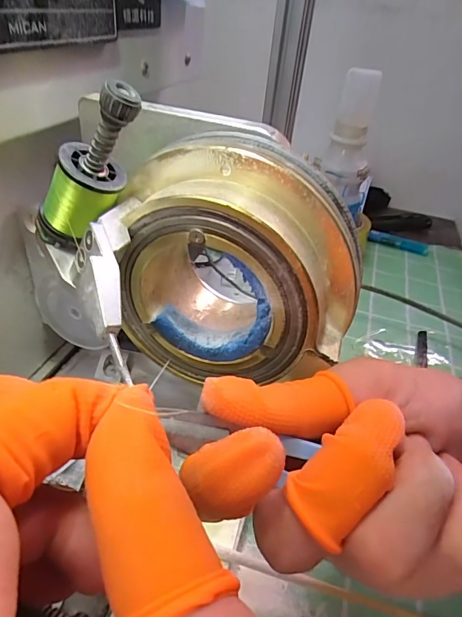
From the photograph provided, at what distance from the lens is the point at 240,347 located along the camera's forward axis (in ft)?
0.610

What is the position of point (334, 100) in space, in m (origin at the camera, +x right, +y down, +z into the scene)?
(0.188, -0.376, 0.755)

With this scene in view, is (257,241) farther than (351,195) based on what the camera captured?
No

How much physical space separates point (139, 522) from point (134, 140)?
163 mm

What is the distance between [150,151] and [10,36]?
6.6cm

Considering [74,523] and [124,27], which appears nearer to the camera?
[74,523]

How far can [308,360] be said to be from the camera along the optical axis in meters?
0.175

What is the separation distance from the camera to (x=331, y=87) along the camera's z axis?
2.319ft

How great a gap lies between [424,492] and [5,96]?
212 mm

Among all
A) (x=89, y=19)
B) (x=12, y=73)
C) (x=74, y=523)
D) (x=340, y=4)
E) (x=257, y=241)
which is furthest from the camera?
(x=340, y=4)

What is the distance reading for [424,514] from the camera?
0.114 m

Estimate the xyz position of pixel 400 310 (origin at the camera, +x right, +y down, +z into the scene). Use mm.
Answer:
(177, 2, 435)

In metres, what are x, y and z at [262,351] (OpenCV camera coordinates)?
(0.014, 0.019, 0.182)

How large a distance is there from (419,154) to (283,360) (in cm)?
57.6

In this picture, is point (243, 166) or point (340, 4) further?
point (340, 4)

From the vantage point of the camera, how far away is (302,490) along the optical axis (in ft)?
0.376

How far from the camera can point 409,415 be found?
0.145 meters

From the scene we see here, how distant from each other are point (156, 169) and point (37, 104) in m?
0.073

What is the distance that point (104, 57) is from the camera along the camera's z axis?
0.223 metres

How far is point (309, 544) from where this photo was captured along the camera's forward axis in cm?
11.1

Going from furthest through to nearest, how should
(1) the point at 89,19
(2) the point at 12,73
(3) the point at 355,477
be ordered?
1. (1) the point at 89,19
2. (2) the point at 12,73
3. (3) the point at 355,477

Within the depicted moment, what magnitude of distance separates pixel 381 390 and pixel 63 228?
13.9 centimetres

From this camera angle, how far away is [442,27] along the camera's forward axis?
1.712ft
